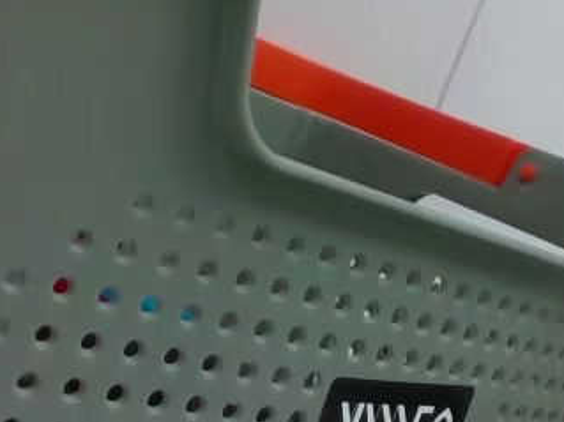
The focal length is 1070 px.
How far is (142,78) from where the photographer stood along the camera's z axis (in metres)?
0.203

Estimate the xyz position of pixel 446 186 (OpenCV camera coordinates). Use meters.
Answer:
(0.078, -0.012, 0.512)

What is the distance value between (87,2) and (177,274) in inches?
2.33

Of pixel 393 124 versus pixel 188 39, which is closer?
pixel 188 39

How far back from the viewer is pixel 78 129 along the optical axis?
0.655ft

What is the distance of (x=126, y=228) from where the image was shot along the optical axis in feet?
0.697

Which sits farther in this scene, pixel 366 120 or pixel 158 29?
pixel 366 120

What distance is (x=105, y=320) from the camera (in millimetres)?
217

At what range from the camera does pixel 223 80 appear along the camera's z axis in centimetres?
20.8

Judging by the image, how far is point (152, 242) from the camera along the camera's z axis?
0.711 ft

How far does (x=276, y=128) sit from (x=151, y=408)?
0.320 metres

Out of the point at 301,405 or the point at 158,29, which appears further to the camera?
the point at 301,405

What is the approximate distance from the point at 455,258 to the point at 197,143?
86 mm

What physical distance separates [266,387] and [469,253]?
0.064 m

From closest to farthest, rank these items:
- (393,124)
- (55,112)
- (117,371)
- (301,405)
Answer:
(55,112) → (117,371) → (301,405) → (393,124)

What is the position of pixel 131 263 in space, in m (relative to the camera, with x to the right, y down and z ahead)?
(-0.030, 0.011, 0.216)

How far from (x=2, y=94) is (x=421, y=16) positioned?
43.2cm

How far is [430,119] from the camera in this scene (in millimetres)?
530

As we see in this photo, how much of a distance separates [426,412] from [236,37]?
0.128 meters

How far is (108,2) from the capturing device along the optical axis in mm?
194

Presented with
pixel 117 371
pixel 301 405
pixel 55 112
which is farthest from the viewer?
pixel 301 405

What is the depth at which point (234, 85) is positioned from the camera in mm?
209

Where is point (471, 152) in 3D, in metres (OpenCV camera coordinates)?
(0.089, -0.027, 0.512)
